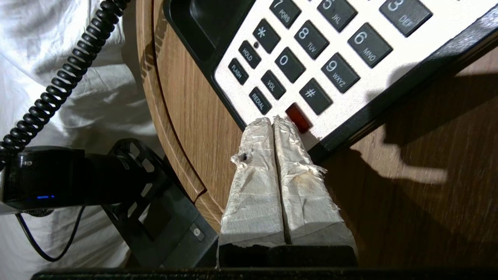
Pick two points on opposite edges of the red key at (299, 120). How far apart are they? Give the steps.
Real span ≈ 1.5 cm
Edge pixels: (289, 106), (307, 130)
Span in the image = √((307 − 289)² + (130 − 106)²) = 30 px
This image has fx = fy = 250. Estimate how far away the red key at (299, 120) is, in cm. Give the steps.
Depth = focal length × real span / span in the image = 250 × 1.5 / 30 = 12.5 cm
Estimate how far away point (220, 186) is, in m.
0.211
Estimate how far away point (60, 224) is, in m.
0.600
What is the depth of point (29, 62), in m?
0.356
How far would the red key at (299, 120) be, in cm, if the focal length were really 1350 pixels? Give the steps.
Depth = focal length × real span / span in the image = 1350 × 1.5 / 30 = 67.5 cm
